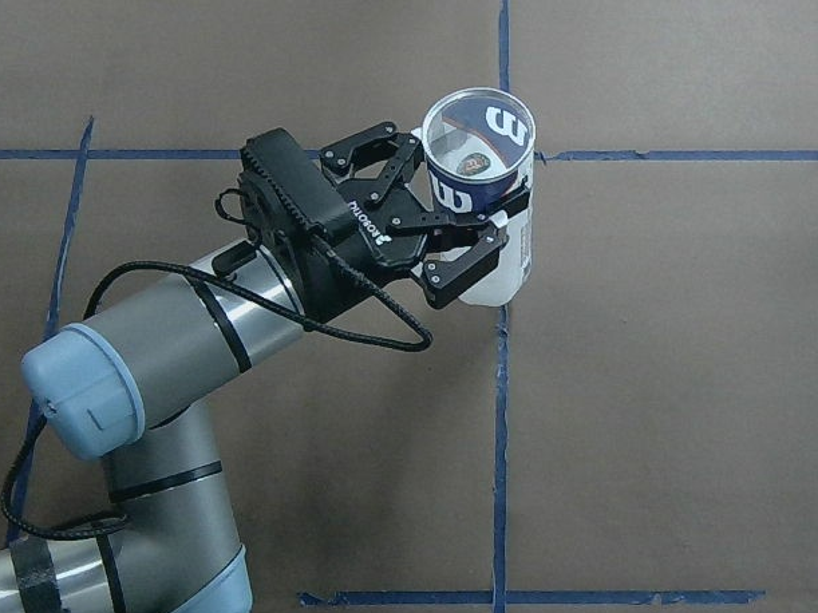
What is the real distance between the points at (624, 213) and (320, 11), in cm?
37.1
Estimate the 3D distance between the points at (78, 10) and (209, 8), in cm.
13.0
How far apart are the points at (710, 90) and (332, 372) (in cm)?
45.5
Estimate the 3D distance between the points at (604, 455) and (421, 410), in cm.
16.3
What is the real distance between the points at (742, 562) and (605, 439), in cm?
14.8
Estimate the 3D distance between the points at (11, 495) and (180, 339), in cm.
35.4
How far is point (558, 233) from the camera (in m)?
0.867
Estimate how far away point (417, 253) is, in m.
0.619
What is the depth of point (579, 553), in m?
0.767
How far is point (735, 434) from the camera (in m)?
0.803
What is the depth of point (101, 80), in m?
0.922
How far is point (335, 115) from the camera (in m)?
0.910
